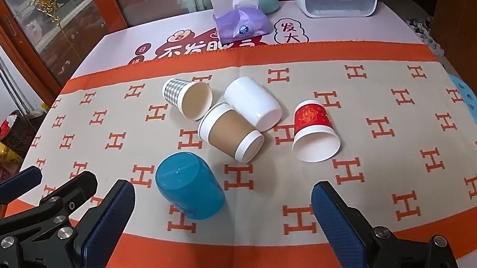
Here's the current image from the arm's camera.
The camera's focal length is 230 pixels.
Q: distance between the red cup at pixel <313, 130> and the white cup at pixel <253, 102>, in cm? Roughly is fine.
about 12 cm
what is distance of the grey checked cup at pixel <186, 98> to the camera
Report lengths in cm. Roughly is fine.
about 42 cm
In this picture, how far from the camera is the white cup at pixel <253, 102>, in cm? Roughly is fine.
about 38 cm
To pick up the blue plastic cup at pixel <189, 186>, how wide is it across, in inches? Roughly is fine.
about 3 in
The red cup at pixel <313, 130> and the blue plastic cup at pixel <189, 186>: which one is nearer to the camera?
the blue plastic cup
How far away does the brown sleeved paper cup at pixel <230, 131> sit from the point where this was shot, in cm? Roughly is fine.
about 35 cm
